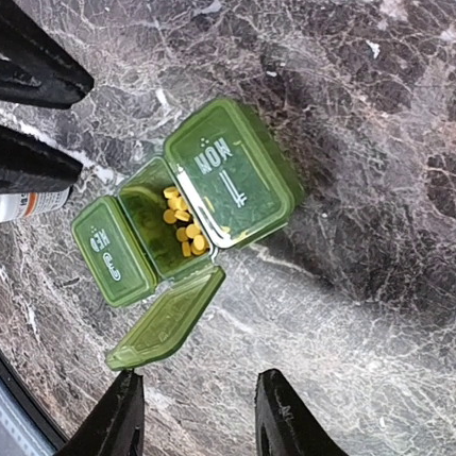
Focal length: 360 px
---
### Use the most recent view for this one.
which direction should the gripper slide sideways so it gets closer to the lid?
Left

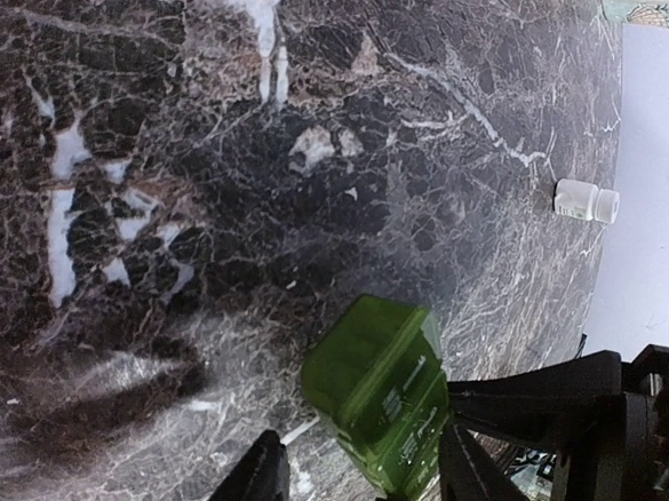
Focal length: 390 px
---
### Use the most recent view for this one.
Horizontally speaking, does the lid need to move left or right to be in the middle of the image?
Left

